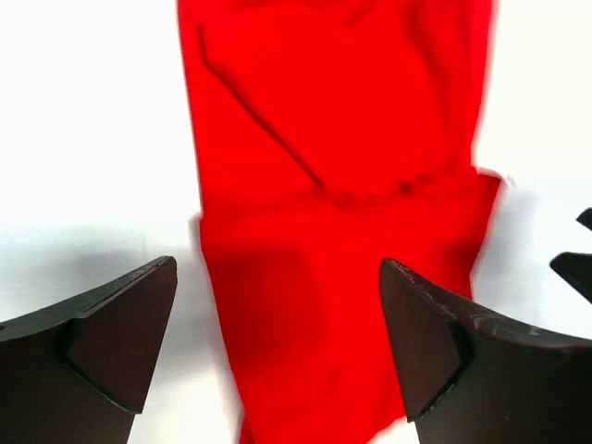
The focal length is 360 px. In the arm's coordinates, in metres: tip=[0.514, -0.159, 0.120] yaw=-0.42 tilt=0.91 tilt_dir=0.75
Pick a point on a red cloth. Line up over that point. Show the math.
Red cloth: at (336, 106)
Going straight down, the gripper lands at: (213, 241)
Gap right in the image ≈ 0.090 m
Gap up in the image ≈ 0.095 m
Image right, in the arm's axes = (cos(yaw), sin(yaw)) = (cos(-0.42), sin(-0.42)) = (0.913, -0.408)
Image up, in the arm's axes = (-sin(yaw), cos(yaw)) = (0.408, 0.913)
Move = gap right * image right + gap up * image up = 0.090 * (0.913, -0.408) + 0.095 * (0.408, 0.913) = (0.121, 0.050) m
Goal = tip + move = (0.514, -0.159) + (0.121, 0.050) = (0.635, -0.109) m
Distance to move = sqrt(0.121^2 + 0.050^2) = 0.131 m
Lined up to begin with (within 0.02 m)? 0.131 >= 0.02, so no
